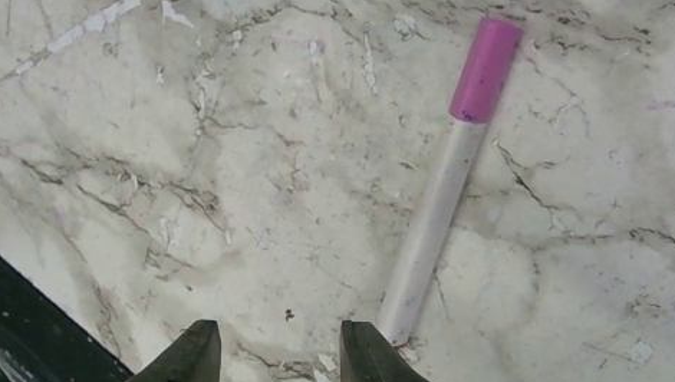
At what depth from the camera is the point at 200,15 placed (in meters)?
0.248

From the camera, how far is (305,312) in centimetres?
25.5

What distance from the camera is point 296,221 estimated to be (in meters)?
0.247

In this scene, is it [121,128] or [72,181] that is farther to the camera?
[72,181]

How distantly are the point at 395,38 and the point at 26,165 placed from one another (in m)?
0.209

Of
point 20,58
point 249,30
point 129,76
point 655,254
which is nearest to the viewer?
point 655,254

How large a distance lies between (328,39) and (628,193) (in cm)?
11.1

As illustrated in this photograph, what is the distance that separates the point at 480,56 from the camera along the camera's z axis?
194mm

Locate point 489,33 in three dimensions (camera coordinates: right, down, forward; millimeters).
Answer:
(45, -46, 192)

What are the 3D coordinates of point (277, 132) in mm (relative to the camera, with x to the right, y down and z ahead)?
(-23, -22, 243)

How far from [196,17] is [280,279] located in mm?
109

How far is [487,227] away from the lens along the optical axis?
213 millimetres

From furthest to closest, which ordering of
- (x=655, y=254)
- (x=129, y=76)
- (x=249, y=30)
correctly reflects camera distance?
1. (x=129, y=76)
2. (x=249, y=30)
3. (x=655, y=254)

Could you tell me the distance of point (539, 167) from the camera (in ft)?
0.660

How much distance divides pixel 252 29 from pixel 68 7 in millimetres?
99

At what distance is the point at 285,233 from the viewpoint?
0.251 metres

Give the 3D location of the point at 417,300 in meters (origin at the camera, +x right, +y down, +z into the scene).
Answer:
(0.029, 0.040, 0.223)

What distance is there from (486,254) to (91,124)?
0.189 m

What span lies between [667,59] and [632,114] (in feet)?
0.055

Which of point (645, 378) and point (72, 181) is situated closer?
point (645, 378)

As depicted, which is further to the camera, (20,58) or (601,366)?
(20,58)

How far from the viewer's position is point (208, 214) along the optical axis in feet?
0.876

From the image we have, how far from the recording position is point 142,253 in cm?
29.0
